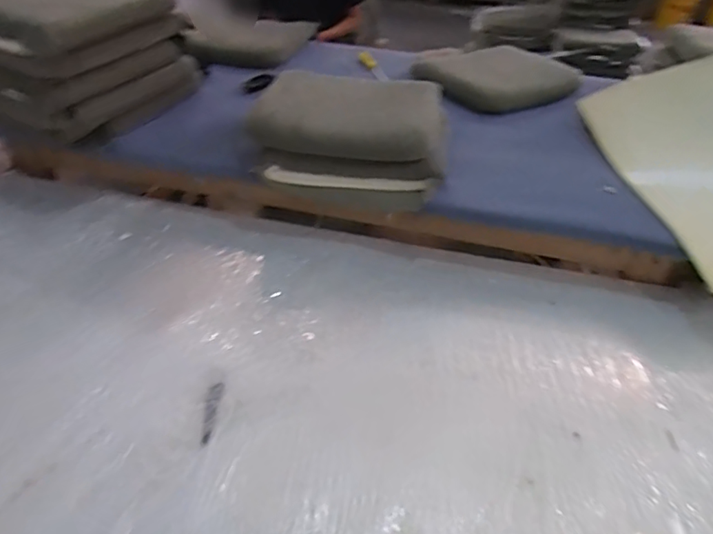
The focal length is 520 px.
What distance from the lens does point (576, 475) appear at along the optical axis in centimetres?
83.5

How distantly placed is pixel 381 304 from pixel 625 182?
26.32 inches

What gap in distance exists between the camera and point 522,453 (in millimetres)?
865

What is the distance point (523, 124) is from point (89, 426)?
4.156ft

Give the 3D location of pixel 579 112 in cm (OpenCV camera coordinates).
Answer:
(65.2, -45.3, 152.8)

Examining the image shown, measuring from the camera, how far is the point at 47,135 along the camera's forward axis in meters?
1.276

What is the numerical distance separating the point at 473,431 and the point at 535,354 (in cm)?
22.5

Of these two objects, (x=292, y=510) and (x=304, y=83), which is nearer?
(x=292, y=510)

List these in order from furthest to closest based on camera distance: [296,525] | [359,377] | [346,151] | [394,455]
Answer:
1. [346,151]
2. [359,377]
3. [394,455]
4. [296,525]

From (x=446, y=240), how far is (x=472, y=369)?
1.340 ft

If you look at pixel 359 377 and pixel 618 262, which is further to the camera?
pixel 618 262

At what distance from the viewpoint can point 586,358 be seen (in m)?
1.023

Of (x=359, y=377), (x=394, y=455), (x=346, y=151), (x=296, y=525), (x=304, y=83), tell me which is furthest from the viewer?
(x=304, y=83)

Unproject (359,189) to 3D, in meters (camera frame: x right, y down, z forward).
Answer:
(0.008, -0.184, 1.236)

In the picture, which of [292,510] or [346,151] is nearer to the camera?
[292,510]

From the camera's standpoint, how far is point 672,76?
4.500 feet

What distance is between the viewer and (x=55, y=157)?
151.1cm

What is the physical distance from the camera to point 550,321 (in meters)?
1.090

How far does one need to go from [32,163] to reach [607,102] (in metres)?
1.665

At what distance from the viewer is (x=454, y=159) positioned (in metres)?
1.230

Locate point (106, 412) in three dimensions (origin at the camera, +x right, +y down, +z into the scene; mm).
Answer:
(-433, 252, 904)

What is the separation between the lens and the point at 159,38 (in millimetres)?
1357

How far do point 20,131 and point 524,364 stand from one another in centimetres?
140.9
